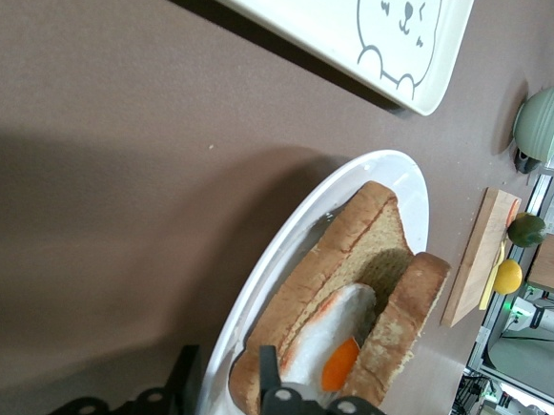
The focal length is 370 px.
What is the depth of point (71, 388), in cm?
12.8
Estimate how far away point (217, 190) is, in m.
0.152
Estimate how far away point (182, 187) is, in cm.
13.8
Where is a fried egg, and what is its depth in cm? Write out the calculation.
Position in the image: (340, 362)
Edge pixels: (303, 386), (367, 286)
Size in pixels = sqrt((367 - 303)^2 + (386 - 286)^2) = 119 px
Physical size: about 6.4 cm
Depth = focal length * physical size / size in pixels = 370 * 6.4 / 119 = 19.9 cm
